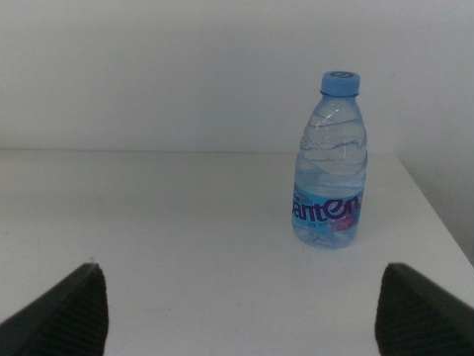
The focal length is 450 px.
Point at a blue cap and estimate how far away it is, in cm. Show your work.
Pixel: (341, 82)
Edge pixels: (322, 82), (359, 85)
Span in the image = √((359 − 322)² + (85 − 82)²) = 37 px
True span ≈ 3.1 cm
Distance = focal length × true span ÷ span in the image = 450 × 3.1 ÷ 37 = 37.7 cm
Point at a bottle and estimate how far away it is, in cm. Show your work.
Pixel: (330, 174)
Edge pixels: (321, 247), (341, 71)
Span in the image = √((341 − 321)² + (247 − 71)²) = 177 px
True span ≈ 16.8 cm
Distance = focal length × true span ÷ span in the image = 450 × 16.8 ÷ 177 = 42.7 cm
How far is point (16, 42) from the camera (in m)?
0.595
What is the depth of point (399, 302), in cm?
10.5
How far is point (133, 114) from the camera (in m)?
0.634
